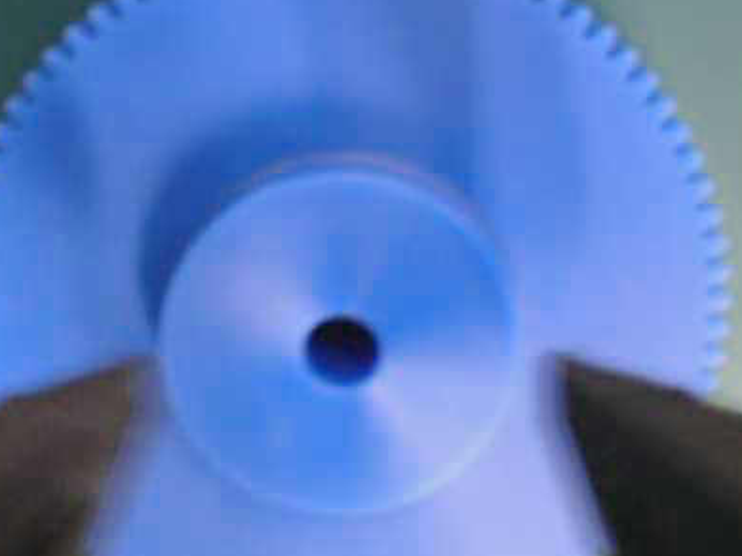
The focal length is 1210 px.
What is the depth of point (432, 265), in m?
0.19
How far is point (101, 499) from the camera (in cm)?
15.7
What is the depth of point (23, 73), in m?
0.20
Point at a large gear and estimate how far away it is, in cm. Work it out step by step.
Location: (423, 117)
Edge pixels: (147, 427), (650, 74)
Size in pixels = sqrt((650 - 147)^2 + (427 - 74)^2) = 615 px
Physical size ≈ 9.9 cm
Depth = focal length * physical size / size in pixels = 1210 * 9.9 / 615 = 19.5 cm
